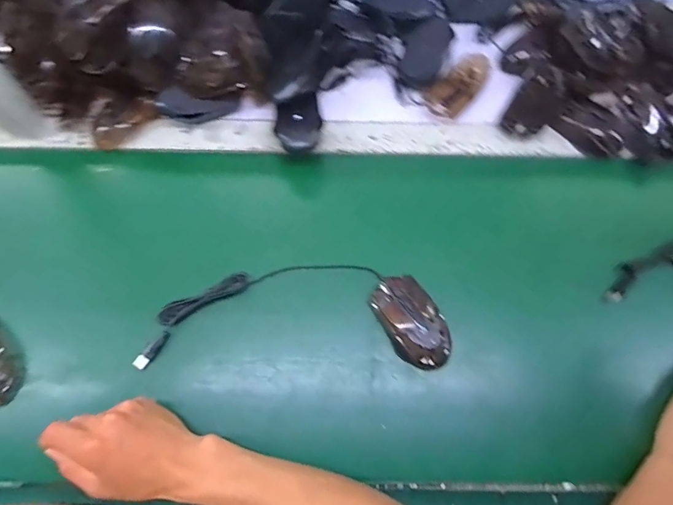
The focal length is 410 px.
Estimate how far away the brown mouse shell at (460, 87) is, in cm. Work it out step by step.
Endpoints: (429, 111), (489, 62)
Physical size: about 11.0 cm
Size in pixels = sqrt((489 - 429)^2 + (111 - 62)^2) = 77 px
Depth = focal length * physical size / size in pixels = 410 * 11.0 / 77 = 58.6 cm
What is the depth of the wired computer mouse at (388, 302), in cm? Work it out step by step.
Endpoints: (157, 316), (445, 318)
Physical size: about 32.7 cm
Size in pixels = sqrt((445 - 157)^2 + (318 - 316)^2) = 288 px
Depth = focal length * physical size / size in pixels = 410 * 32.7 / 288 = 46.6 cm
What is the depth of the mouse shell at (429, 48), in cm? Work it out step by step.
Endpoints: (434, 16), (414, 88)
Physical size: about 10.9 cm
Size in pixels = sqrt((434 - 414)^2 + (88 - 16)^2) = 75 px
Depth = focal length * physical size / size in pixels = 410 * 10.9 / 75 = 59.6 cm
